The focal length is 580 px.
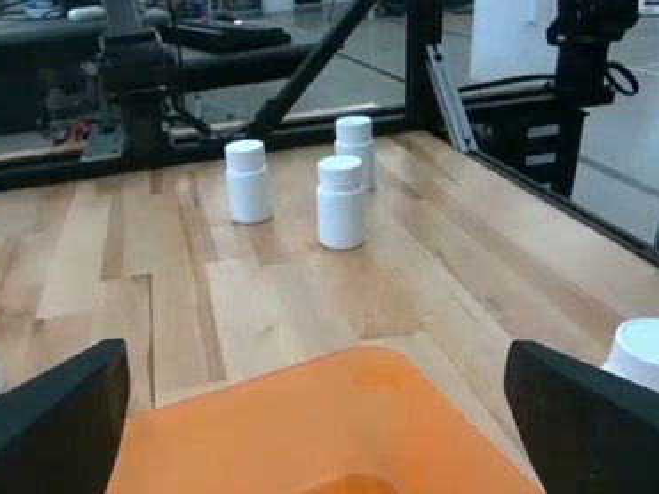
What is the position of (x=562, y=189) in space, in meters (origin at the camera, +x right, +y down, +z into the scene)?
(0.337, -0.084, 0.884)

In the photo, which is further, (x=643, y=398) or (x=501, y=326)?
(x=501, y=326)

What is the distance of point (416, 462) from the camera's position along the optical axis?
0.276 m

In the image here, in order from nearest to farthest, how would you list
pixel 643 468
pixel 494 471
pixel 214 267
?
1. pixel 643 468
2. pixel 494 471
3. pixel 214 267

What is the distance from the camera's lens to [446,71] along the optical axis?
0.744m

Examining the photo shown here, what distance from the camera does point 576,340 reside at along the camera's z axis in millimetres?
370

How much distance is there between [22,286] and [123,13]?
0.346m

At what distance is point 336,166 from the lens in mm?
465

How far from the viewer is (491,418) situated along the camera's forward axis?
0.313 meters

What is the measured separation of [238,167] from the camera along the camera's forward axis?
1.716 feet

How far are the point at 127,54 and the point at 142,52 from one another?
1.8 centimetres

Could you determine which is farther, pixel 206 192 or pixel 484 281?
pixel 206 192

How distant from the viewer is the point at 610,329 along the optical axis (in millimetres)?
377

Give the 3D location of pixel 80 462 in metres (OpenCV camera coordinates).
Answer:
(-0.037, 0.032, 0.080)

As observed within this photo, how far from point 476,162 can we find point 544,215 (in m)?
0.148

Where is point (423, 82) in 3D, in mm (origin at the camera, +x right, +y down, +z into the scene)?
(118, -211, 762)

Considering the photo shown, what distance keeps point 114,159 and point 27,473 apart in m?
0.677

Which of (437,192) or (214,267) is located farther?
(437,192)

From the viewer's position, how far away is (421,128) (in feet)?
2.566

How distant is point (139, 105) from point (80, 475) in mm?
659

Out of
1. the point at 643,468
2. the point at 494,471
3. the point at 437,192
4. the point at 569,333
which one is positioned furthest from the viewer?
the point at 437,192

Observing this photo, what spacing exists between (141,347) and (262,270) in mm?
124

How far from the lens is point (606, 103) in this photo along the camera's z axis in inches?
34.12
